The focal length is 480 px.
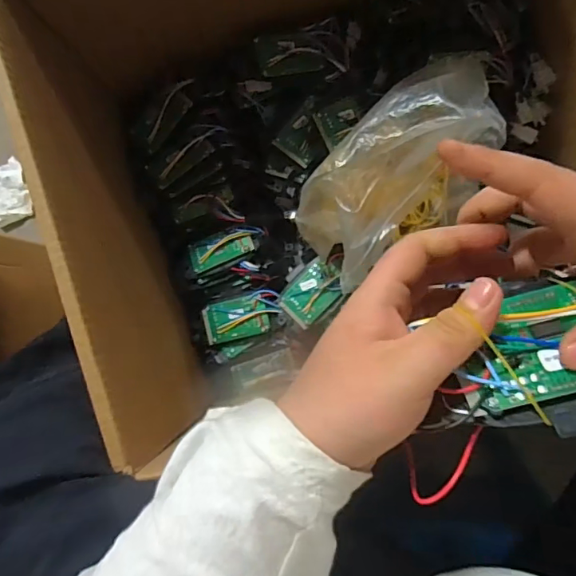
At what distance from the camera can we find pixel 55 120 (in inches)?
15.60

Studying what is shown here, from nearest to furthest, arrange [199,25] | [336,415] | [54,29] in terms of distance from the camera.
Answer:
[336,415] → [54,29] → [199,25]

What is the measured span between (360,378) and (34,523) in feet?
0.68

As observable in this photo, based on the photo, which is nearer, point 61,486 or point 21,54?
point 61,486

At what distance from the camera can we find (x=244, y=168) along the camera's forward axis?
1.921ft

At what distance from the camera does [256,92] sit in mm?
556

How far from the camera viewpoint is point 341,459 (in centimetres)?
20.5

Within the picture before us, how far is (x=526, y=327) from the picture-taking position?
0.726ft

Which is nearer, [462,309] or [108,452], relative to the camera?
[462,309]

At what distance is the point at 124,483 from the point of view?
317mm

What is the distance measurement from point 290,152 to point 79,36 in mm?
241

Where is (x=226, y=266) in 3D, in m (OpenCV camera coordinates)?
(-0.077, -0.027, 0.600)

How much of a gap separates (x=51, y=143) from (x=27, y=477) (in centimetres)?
24.8

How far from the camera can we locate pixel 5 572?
25.0 centimetres

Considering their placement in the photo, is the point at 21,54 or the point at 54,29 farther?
the point at 54,29

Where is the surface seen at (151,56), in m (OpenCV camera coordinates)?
(-0.153, -0.258, 0.534)

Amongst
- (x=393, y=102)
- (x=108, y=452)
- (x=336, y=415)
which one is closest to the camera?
(x=336, y=415)

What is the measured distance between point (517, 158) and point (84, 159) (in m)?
0.37

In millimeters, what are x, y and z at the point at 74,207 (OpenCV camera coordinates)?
(-169, -64, 374)

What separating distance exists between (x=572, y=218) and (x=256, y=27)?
1.584ft

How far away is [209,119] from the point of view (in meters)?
0.58

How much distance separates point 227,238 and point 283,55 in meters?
0.22

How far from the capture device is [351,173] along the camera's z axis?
45.3 cm
